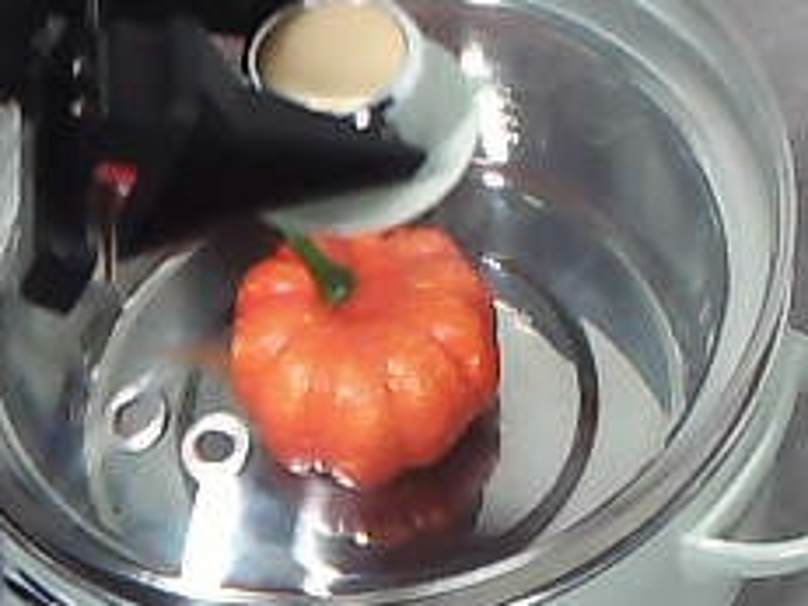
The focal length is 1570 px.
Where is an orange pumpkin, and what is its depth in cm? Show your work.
Location: (362, 331)
Edges: (232, 373), (496, 345)
Span in the image = √((496 − 232)² + (373 − 345)²) = 265 px
Actual span ≈ 7.7 cm
Depth = focal length × actual span / span in the image = 1570 × 7.7 / 265 = 45.6 cm
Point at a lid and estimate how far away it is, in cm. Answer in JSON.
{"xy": [617, 208], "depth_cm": 51.7}
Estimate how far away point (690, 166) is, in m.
0.466
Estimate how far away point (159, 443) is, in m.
0.480
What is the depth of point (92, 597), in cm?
37.4
